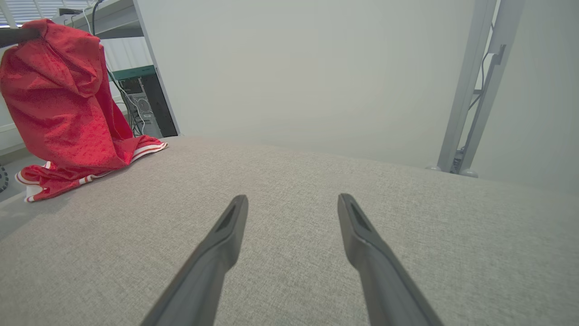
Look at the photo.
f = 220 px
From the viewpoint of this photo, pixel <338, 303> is 5.5 inches away.
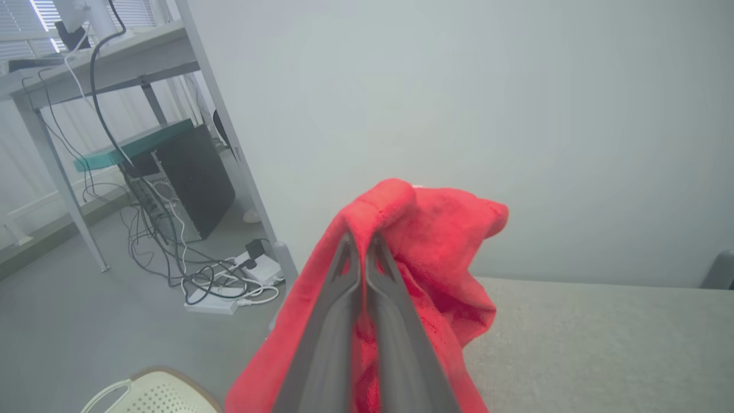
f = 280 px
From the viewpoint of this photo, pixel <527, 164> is 19.7 inches away.
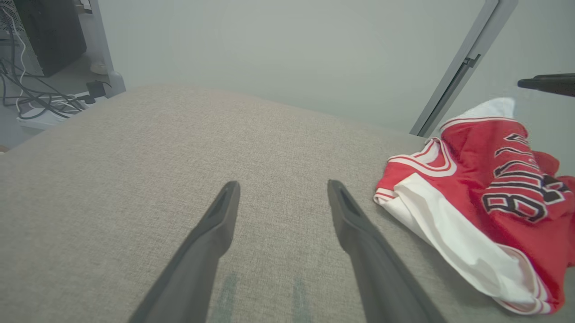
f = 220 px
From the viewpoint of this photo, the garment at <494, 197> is 8.8 inches away.
